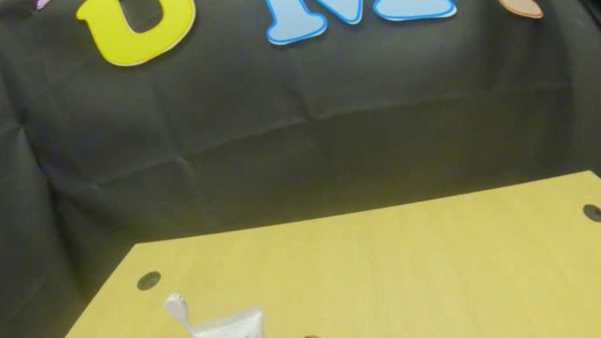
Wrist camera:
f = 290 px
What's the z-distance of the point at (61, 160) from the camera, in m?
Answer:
0.677 m
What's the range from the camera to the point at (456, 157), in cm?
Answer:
51.4 cm
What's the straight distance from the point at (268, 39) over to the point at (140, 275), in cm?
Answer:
58.9 cm
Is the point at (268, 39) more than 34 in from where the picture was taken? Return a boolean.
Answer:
false
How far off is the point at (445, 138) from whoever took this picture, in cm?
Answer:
50.5 cm
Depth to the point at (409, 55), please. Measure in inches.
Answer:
18.1 in
